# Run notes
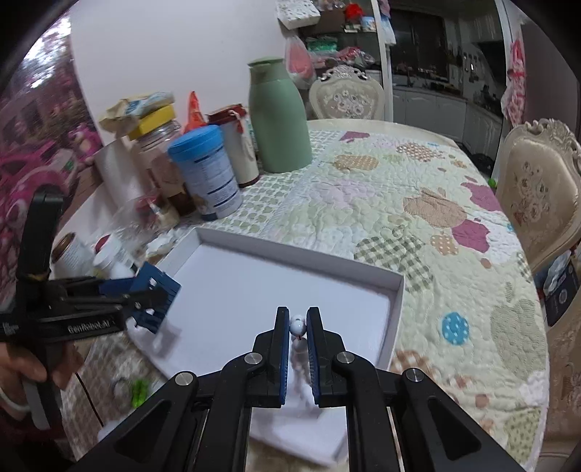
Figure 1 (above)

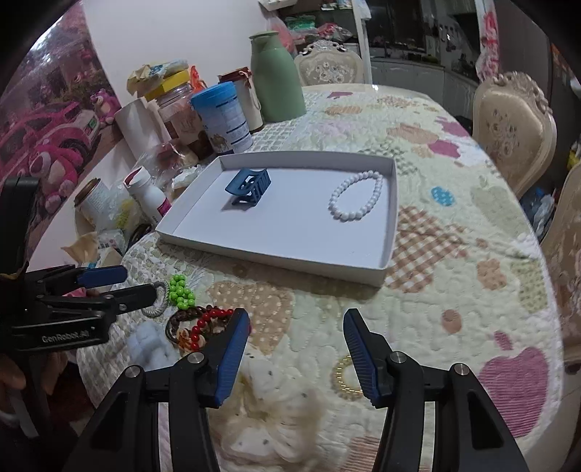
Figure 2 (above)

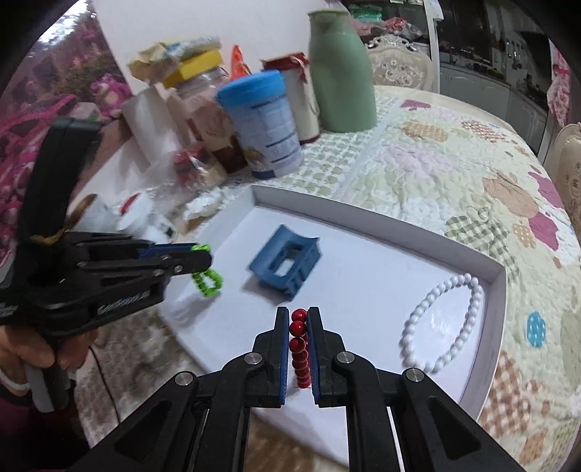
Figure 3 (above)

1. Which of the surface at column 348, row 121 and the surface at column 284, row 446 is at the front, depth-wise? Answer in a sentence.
The surface at column 284, row 446 is closer.
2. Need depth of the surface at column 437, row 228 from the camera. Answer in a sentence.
I'd say 23.0 cm.
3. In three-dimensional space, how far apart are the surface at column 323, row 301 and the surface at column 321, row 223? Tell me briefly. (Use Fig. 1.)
~14.1 cm
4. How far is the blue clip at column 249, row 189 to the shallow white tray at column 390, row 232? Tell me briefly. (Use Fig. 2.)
Around 20.7 cm, point to point.
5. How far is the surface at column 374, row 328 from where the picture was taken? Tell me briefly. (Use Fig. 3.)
About 18.5 cm.
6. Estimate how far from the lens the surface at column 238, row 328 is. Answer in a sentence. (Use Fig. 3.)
It's 21.7 cm away.
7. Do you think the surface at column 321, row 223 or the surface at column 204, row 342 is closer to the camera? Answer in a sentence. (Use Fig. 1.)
The surface at column 204, row 342 is closest.
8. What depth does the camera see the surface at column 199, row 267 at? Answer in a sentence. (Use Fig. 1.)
I'd estimate 34.1 cm.
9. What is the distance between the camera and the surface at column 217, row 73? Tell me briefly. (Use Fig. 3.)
Depth: 28.6 cm.
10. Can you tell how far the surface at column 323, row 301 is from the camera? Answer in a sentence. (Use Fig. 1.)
It's about 26.3 cm away.
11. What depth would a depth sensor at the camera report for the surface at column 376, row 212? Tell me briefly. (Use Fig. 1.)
Estimated at 35.9 cm.
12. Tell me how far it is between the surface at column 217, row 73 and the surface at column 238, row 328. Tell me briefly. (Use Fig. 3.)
Best guess: 41.8 cm.
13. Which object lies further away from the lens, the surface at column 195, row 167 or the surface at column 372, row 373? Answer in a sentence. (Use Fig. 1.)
The surface at column 195, row 167 is deeper.
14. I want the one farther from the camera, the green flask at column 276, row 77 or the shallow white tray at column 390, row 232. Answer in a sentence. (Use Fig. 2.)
The green flask is more distant.
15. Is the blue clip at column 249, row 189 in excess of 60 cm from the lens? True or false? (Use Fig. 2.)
false
